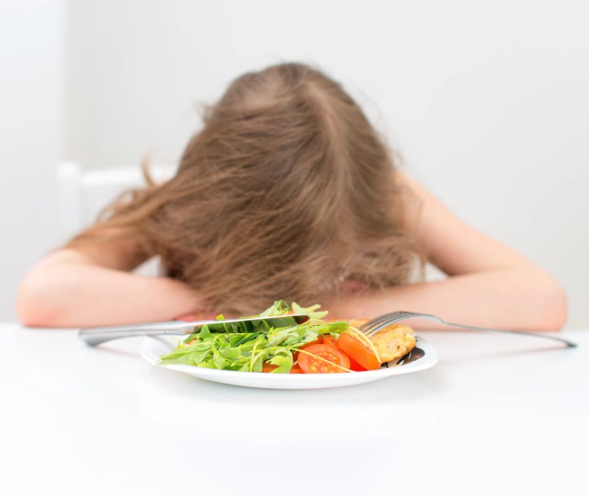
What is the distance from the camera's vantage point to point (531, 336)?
100 cm

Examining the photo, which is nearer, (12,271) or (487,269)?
(487,269)

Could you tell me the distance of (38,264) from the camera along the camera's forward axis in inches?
48.1

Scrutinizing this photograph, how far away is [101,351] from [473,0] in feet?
8.36

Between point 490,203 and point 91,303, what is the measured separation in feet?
7.45

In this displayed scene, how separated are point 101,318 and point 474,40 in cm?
233

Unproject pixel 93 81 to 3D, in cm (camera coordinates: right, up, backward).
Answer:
(-95, 79, -305)

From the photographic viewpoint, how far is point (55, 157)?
270 centimetres

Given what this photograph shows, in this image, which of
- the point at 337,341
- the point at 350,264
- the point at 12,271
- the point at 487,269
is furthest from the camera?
the point at 12,271

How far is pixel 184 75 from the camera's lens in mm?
3035

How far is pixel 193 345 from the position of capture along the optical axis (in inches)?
25.6

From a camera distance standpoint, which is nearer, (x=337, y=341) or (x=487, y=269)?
(x=337, y=341)

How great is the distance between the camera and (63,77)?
8.93ft

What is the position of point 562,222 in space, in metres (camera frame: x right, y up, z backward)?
(1.21, 0.11, -2.93)

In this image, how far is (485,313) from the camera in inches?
43.4

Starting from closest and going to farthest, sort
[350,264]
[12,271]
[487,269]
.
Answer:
[350,264], [487,269], [12,271]

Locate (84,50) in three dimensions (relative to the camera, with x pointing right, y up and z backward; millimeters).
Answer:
(-978, 920, -3008)

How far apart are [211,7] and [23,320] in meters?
2.24

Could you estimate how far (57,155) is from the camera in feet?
8.87

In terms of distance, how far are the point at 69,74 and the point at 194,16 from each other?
2.08ft

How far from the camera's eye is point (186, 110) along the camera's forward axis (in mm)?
3062

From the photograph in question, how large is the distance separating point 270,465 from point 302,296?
1.89 feet

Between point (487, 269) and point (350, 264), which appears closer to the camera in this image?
point (350, 264)
